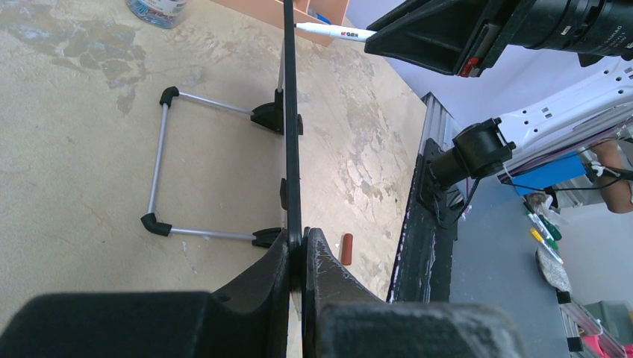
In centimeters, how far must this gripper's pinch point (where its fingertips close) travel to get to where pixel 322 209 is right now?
26.5

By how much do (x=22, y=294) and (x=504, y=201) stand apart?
3.012 ft

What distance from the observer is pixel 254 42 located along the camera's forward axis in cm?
47.2

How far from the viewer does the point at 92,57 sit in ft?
1.000

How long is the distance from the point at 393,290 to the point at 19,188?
0.395 m

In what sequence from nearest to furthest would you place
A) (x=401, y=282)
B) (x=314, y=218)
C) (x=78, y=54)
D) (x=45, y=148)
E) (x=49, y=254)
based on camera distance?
(x=49, y=254) → (x=45, y=148) → (x=78, y=54) → (x=314, y=218) → (x=401, y=282)

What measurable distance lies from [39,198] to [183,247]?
110mm

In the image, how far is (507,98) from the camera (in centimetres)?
77.5

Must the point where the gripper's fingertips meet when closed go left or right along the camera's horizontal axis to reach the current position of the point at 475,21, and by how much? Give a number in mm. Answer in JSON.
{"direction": "right", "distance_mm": 125}

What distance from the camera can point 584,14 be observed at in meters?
0.231

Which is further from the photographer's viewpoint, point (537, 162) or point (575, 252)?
point (575, 252)

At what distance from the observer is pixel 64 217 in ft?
0.783

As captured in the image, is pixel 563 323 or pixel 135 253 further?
pixel 563 323

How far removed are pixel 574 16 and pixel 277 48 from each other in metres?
0.382

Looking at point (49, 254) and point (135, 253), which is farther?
point (135, 253)

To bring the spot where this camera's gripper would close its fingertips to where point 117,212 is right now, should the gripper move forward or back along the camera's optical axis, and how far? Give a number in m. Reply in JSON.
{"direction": "forward", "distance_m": 0.114}

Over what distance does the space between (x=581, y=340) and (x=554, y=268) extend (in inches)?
6.39

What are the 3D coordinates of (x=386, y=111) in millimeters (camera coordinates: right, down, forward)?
(130, -142, 644)

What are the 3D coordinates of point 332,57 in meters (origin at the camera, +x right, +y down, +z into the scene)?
(0.021, -0.235, 0.600)

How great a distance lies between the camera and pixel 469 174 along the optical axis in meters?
0.554

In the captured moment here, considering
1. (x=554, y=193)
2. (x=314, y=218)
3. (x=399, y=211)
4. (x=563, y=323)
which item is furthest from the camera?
(x=554, y=193)

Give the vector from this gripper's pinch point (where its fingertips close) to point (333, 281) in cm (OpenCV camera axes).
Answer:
(1.1, 0.2, -6.1)

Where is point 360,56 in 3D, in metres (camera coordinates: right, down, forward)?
(0.082, -0.267, 0.677)

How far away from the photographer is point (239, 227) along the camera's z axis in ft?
1.073

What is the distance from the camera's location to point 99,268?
239 millimetres

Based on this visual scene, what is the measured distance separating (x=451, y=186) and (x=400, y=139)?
0.434 feet

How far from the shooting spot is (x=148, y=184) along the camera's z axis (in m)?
0.288
